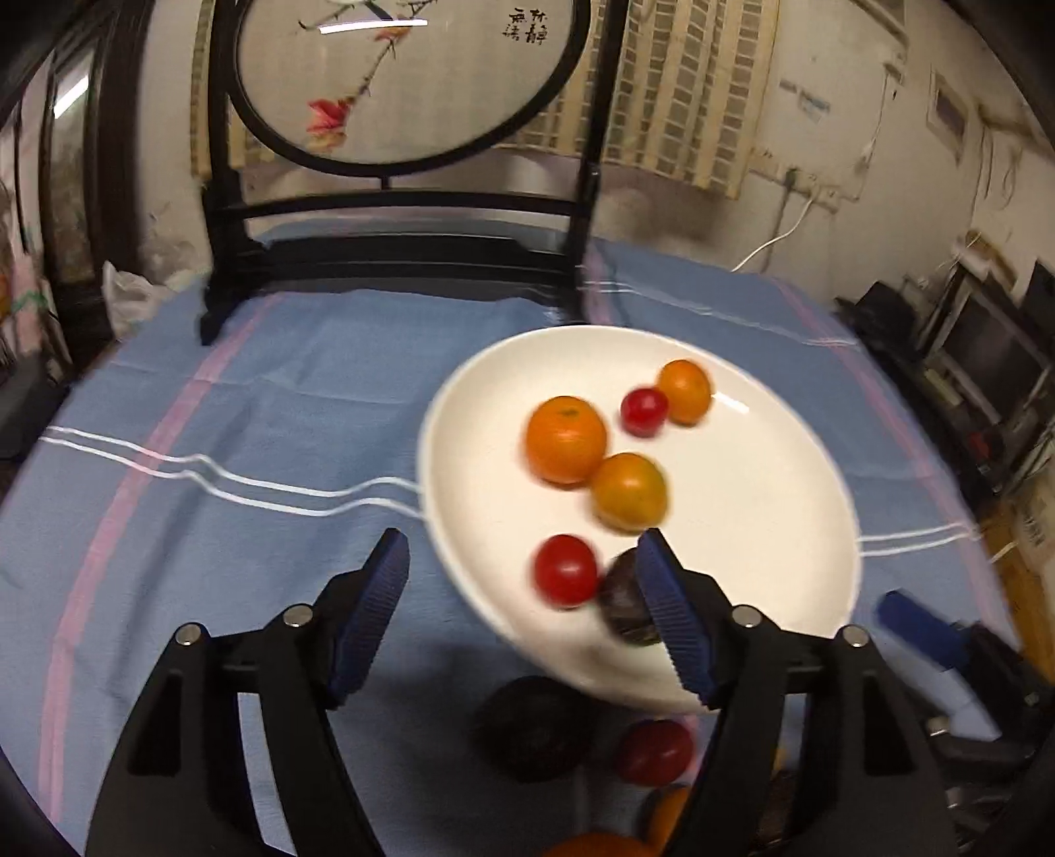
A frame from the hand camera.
Input: Pulling the white plate at pixel (759, 516) to centre it in the picture: is the trailing edge its left or right side?
[A] right
[B] left
Output: A
Input: Considering only the small orange fruit at pixel (566, 438) and the dark wrinkled fruit at pixel (533, 727), is the small orange fruit at pixel (566, 438) in the background or the foreground?
[A] the background
[B] the foreground
Output: A
